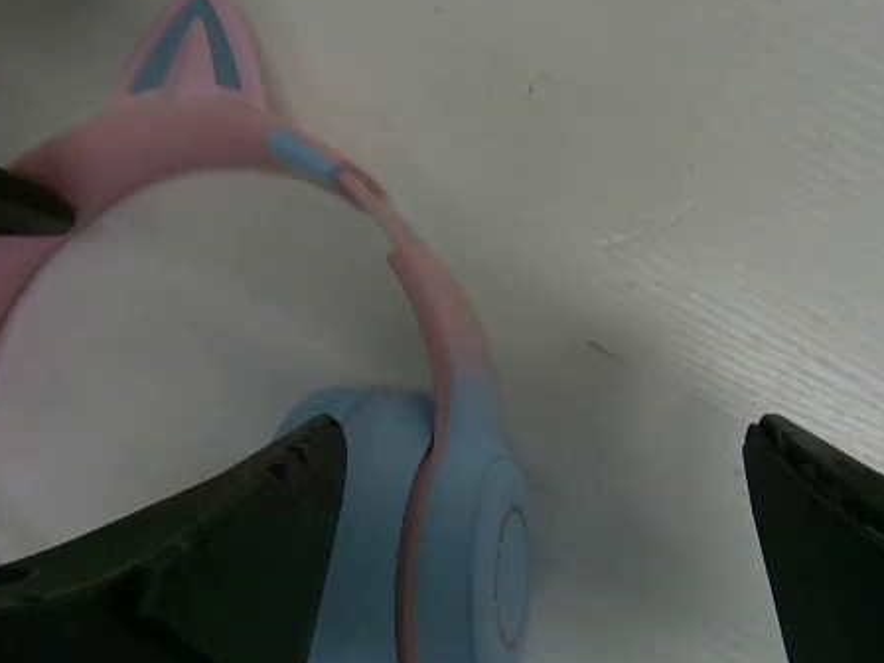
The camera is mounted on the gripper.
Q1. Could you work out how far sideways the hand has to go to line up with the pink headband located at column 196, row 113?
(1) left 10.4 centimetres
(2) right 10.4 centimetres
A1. (1)

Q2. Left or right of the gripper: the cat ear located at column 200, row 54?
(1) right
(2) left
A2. (2)

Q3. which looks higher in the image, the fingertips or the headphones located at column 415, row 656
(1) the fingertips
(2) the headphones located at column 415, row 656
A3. (1)

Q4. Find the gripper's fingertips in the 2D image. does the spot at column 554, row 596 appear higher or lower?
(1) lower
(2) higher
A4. (1)

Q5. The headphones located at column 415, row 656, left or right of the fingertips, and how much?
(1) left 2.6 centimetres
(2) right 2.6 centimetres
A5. (1)

